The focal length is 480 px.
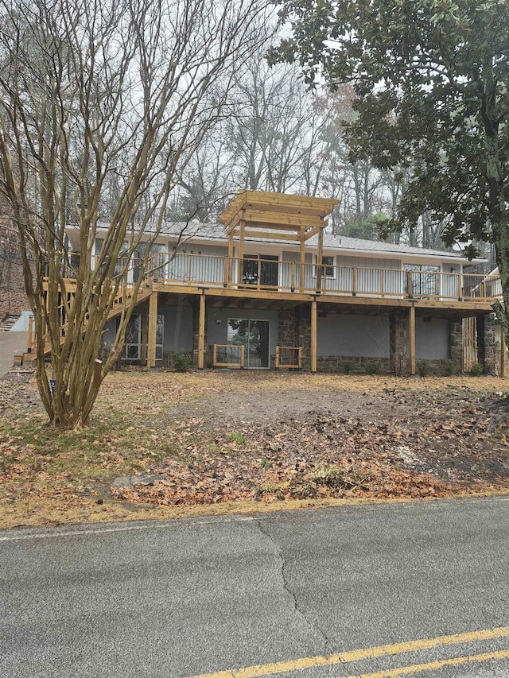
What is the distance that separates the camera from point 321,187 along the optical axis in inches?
1161

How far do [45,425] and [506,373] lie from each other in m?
16.6

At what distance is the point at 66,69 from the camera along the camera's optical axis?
684cm

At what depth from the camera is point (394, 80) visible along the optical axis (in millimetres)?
8938

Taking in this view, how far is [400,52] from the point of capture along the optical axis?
8.34m

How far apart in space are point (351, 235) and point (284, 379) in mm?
17311

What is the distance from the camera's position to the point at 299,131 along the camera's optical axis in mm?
26297

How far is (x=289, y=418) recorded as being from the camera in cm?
841

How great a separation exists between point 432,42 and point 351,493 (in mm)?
7363

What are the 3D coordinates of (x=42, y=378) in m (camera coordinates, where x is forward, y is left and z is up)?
(6.89, 3.05, -0.57)

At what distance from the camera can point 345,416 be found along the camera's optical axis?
28.7ft

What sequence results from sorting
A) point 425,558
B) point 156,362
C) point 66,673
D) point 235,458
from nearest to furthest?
point 66,673
point 425,558
point 235,458
point 156,362

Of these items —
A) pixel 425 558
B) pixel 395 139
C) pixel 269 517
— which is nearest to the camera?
pixel 425 558

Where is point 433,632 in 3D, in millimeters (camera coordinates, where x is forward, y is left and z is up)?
(2611, -977, -1598)

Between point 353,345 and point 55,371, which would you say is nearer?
point 55,371

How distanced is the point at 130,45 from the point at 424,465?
6.98 m

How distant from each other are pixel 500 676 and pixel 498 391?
449 inches

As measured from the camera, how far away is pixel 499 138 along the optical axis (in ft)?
30.9

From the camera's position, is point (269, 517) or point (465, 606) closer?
point (465, 606)

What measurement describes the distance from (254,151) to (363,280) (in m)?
11.9

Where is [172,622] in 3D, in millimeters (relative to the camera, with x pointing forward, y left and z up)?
(2645, 450, -1566)

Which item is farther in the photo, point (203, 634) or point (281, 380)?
point (281, 380)

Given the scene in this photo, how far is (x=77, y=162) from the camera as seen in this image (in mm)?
8258
